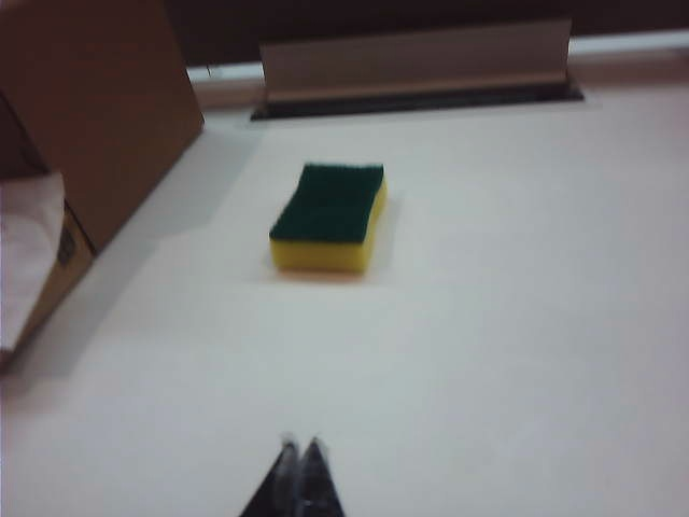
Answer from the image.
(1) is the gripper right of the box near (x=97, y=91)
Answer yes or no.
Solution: Yes
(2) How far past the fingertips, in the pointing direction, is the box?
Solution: Approx. 34.0 centimetres
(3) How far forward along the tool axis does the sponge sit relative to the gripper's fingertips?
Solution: Approx. 24.1 centimetres
